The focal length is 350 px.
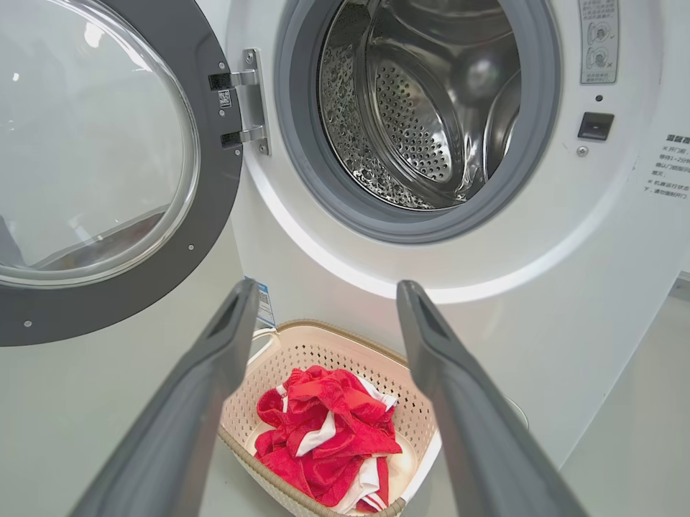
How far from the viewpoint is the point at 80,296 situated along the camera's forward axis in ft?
1.205

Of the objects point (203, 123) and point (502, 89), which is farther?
point (502, 89)

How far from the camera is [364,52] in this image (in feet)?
2.544

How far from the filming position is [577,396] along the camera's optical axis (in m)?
0.400

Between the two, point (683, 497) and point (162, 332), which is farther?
point (162, 332)

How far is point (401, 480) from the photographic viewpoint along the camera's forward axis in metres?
0.454

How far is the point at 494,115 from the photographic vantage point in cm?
66.1

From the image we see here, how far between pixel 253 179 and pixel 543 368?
1.491ft

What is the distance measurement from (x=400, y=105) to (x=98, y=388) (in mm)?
826

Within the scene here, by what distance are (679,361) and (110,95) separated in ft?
3.218

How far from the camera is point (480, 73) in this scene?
25.82 inches

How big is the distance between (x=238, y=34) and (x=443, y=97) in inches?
16.42

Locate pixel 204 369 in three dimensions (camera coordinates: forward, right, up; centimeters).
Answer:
(7.2, -3.0, -2.4)

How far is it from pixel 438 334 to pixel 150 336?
79.1 centimetres

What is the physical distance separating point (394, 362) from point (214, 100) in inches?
16.37

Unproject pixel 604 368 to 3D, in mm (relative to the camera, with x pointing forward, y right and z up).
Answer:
(370, 262, -112)

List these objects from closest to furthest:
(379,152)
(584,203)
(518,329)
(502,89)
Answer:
(584,203) → (518,329) → (502,89) → (379,152)

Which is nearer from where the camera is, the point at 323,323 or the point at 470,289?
the point at 470,289

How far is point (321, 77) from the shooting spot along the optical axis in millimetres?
516

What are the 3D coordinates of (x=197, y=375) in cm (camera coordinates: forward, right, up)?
(7.0, -3.1, -2.4)

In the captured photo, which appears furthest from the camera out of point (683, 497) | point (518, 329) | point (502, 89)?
point (502, 89)

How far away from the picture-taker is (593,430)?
55.4cm

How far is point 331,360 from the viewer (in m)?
0.559
